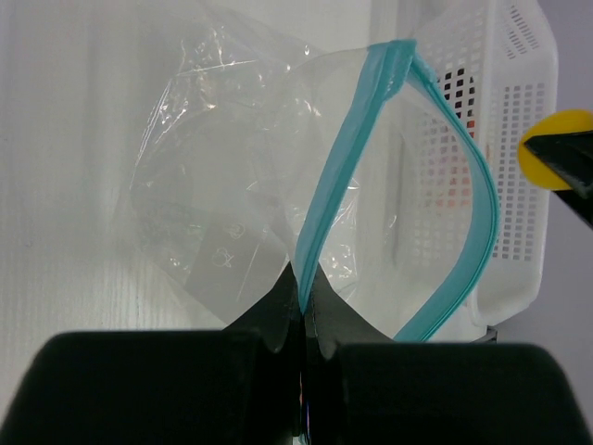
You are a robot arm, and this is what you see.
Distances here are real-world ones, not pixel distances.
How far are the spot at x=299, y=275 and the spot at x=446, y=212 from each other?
284 millimetres

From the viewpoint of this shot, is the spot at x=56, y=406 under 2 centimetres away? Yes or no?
No

